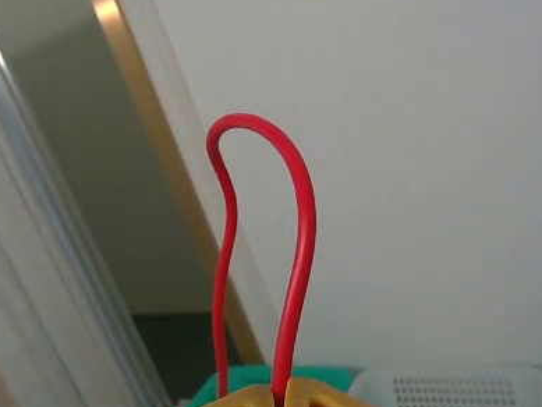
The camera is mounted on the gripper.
> Say the depth of pixel (130, 63). (Unit: inches) Leave out the unit.
35.0
> How far does the camera sit from pixel (53, 66)? (Unit: inches) Leave out the unit.
112.9
> In three-dimensional space, how far apart are pixel (14, 134) and pixel (52, 292)? (Unit: inches) Leave out the unit.
11.1
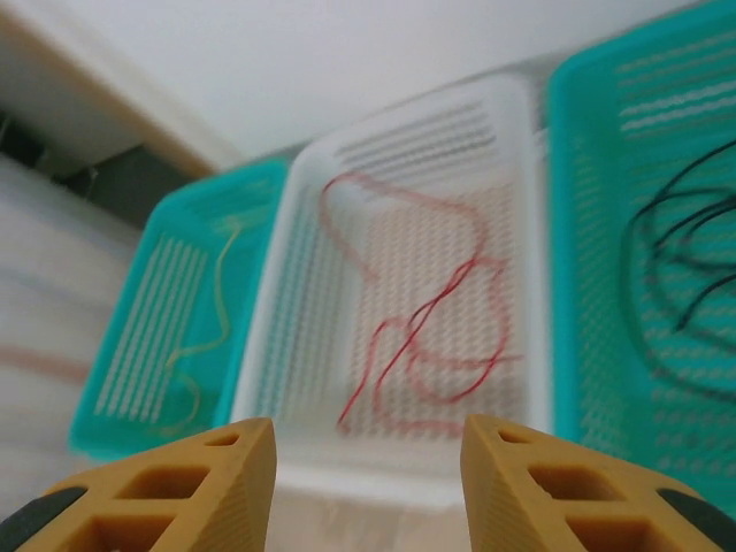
> Say the depth of pixel (222, 445). (Unit: inches) Leave out the unit.
3.1
> How far does the camera sit from pixel (263, 504)? (Unit: inches) Leave out the unit.
3.4
> In three-dimensional space, how far apart are pixel (702, 177) and pixel (222, 445)? (Unit: inches) Leave out the unit.
17.0
